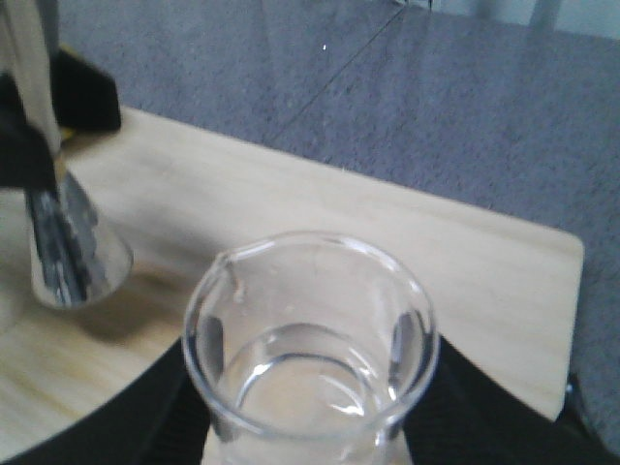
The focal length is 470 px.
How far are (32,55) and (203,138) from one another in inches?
7.77

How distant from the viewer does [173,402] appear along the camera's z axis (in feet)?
0.26

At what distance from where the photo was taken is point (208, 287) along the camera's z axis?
0.11 meters

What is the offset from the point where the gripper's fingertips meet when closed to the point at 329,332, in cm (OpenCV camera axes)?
(0.4, 0.0, 2.0)

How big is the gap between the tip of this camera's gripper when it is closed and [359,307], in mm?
16

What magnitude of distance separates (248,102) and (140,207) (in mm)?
164

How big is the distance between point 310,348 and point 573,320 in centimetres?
14.1

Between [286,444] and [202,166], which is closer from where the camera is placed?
[286,444]

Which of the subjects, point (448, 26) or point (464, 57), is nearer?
point (464, 57)

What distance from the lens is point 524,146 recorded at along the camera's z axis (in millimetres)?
346

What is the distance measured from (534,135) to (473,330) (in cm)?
20.6

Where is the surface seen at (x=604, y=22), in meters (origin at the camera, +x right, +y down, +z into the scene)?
(0.296, -0.204, 0.487)

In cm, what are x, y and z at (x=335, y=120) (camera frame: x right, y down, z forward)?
(1.8, -8.2, 38.0)

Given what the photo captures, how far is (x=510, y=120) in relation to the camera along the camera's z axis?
37.3 cm

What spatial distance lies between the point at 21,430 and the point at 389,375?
0.15m

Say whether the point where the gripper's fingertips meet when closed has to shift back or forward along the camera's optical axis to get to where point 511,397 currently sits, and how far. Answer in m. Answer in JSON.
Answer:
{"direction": "back", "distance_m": 0.037}

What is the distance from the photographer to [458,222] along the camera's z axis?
264 millimetres

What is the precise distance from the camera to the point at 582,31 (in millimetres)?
500

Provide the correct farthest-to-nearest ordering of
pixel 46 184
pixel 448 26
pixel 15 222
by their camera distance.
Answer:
1. pixel 448 26
2. pixel 15 222
3. pixel 46 184

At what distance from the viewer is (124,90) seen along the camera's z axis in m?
0.42

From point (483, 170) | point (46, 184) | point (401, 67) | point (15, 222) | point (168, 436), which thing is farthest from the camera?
point (401, 67)

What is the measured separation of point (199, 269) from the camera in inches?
9.61

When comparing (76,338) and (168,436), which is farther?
(76,338)

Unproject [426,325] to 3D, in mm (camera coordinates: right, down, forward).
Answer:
(26, 23, 107)

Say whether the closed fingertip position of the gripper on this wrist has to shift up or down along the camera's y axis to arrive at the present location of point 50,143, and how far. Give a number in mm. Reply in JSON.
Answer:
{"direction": "up", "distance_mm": 56}

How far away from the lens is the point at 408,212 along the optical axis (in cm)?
27.1

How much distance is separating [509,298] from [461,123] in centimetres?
18.7
